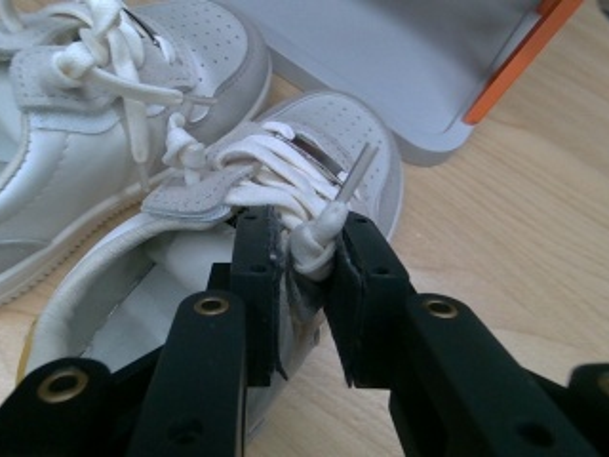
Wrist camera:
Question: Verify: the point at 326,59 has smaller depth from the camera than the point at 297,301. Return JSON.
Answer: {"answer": false}

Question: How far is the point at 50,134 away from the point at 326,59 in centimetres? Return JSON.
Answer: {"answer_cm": 14.0}

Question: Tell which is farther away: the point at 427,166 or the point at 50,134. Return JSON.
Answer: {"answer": "point at 427,166"}

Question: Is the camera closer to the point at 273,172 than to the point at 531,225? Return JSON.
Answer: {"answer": true}

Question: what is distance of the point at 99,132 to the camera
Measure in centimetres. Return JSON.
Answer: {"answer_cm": 11.0}

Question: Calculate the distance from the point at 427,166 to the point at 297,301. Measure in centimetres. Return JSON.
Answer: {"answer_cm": 13.2}

